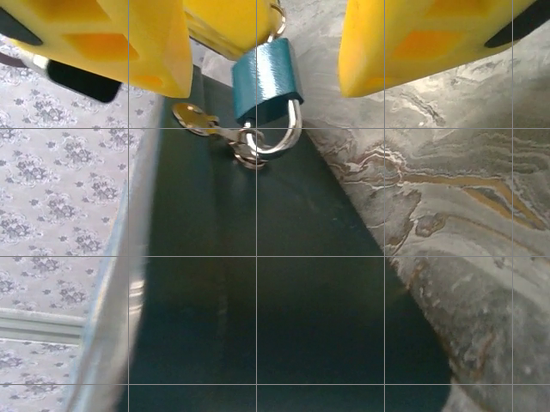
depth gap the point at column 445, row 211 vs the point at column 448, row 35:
3 cm
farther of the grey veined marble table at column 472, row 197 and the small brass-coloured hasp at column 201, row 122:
the small brass-coloured hasp
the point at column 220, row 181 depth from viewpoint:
9 cm
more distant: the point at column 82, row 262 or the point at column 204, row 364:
the point at column 82, row 262
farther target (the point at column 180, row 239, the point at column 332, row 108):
the point at column 332, row 108
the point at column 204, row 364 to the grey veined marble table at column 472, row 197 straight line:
8 cm
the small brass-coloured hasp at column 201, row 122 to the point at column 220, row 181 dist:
3 cm
